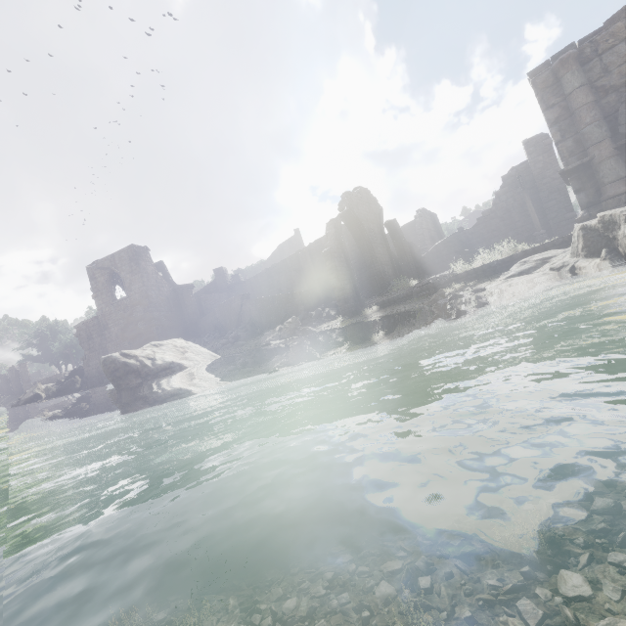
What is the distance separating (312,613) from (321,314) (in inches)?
645

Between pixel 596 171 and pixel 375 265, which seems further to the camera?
pixel 375 265

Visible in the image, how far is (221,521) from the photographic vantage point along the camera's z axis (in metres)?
3.83

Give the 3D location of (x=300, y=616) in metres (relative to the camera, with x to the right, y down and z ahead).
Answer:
(-0.09, 2.15, 2.21)

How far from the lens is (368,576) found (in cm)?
236

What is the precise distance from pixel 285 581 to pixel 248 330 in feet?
70.3

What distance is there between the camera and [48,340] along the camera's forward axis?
66.6m

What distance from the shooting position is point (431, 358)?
802cm

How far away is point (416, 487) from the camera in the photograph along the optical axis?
302 centimetres

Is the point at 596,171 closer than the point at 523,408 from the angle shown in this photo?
No

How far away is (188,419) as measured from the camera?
36.8 feet

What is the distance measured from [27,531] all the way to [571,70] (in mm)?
18072

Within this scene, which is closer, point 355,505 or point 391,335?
point 355,505

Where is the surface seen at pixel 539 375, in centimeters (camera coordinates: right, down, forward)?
(316, 87, 437)

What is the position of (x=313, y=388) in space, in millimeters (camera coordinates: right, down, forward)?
(15, 2286, 9438)

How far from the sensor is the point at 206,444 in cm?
791

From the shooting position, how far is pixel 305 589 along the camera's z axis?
2.44 m

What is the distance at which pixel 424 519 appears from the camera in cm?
279

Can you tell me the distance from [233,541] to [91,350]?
35789mm

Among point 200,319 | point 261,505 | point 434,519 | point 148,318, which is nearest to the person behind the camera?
point 434,519

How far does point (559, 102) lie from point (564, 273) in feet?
24.1

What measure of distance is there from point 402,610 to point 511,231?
24.1 m

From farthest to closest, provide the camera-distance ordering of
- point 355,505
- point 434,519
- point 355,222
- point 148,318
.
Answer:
1. point 148,318
2. point 355,222
3. point 355,505
4. point 434,519
